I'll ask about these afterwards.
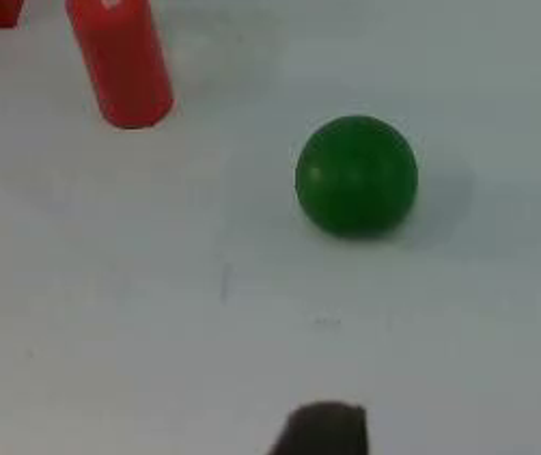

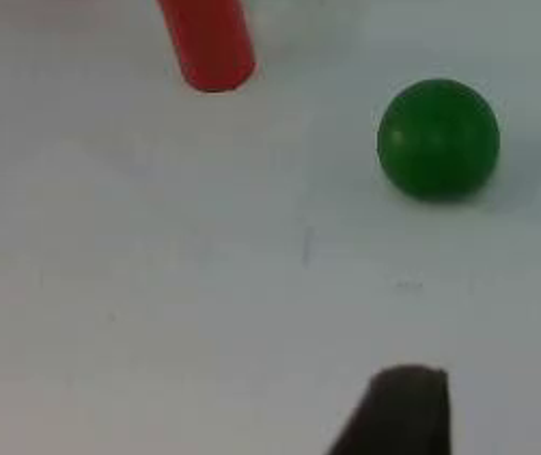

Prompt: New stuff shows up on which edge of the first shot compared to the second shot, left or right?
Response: right

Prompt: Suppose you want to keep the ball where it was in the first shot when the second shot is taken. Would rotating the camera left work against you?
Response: yes

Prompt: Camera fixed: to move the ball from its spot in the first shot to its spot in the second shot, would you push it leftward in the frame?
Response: no

